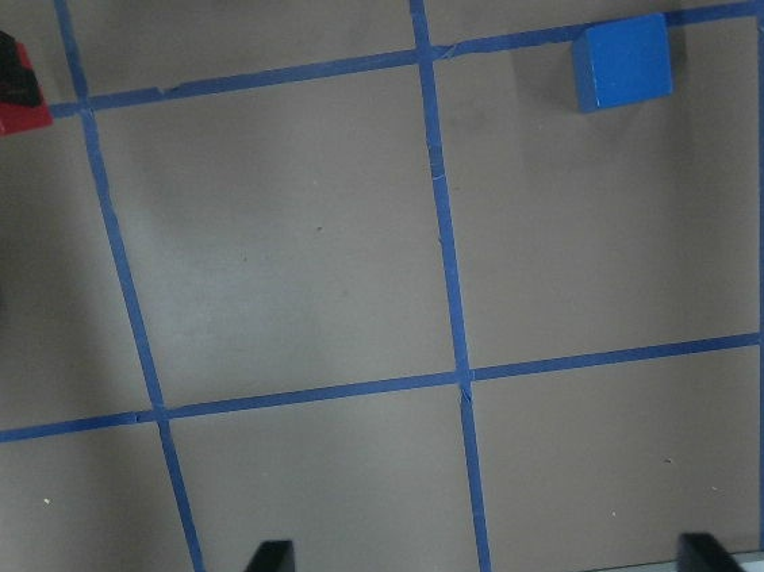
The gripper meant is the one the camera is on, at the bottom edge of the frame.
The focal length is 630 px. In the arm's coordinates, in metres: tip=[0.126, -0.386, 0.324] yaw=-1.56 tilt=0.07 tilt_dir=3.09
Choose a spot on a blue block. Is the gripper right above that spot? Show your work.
Blue block: pixel (624, 54)
Spot straight below the gripper: (453, 321)
Offset right in the picture ≈ 0.108 m
Offset up in the picture ≈ 0.180 m
Picture right, in the arm's axes = (cos(yaw), sin(yaw)) = (cos(-1.56), sin(-1.56)) = (0.011, -1.000)
Picture up, in the arm's axes = (-sin(yaw), cos(yaw)) = (1.000, 0.011)
Move = offset right * picture right + offset up * picture up = 0.108 * (0.011, -1.000) + 0.180 * (1.000, 0.011) = (0.181, -0.106) m
Target = tip + move = (0.126, -0.386) + (0.181, -0.106) = (0.307, -0.492) m
Distance to move = sqrt(0.181^2 + (-0.106)^2) = 0.210 m
Lined up (within 0.02 m)? 0.210 >= 0.02, so no
